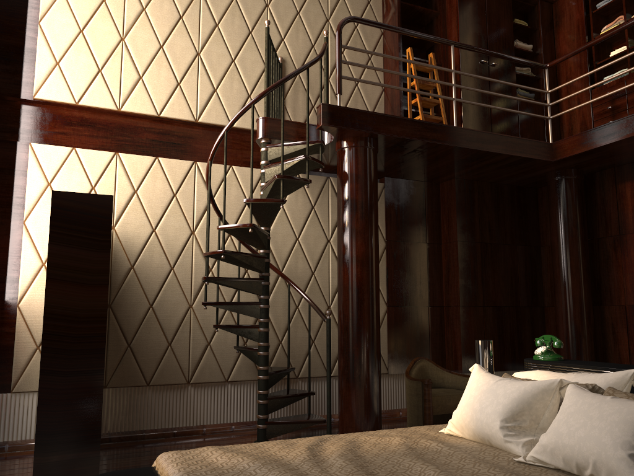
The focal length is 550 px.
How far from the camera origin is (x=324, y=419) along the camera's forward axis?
392cm

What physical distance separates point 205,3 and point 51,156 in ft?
6.07

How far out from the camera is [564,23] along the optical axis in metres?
5.67

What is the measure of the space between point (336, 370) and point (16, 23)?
371 cm

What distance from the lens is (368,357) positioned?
384 cm

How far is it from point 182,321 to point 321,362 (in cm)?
124

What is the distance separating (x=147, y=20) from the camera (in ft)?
14.6

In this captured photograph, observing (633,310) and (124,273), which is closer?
(124,273)

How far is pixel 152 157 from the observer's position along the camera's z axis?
434 cm

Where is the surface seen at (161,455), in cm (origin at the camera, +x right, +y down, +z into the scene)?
(-59, 83, 208)

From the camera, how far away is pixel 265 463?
187 centimetres

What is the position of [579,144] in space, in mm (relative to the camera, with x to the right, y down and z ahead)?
(2140, -764, 4472)

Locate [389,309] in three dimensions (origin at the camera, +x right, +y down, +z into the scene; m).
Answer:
(0.67, 0.66, 5.05)

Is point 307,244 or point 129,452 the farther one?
point 307,244

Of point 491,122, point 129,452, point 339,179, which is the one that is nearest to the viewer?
point 129,452

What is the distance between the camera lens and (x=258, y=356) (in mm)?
3923

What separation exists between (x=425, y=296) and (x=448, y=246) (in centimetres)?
53

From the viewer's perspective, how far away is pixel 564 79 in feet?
18.5

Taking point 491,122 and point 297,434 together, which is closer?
point 297,434

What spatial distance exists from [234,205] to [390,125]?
1.44 m

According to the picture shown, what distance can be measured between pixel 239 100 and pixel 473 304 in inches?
111

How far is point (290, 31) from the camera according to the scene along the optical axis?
500 centimetres

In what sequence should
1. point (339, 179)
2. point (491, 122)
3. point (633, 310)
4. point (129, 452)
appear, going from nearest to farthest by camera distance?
point (129, 452)
point (339, 179)
point (633, 310)
point (491, 122)
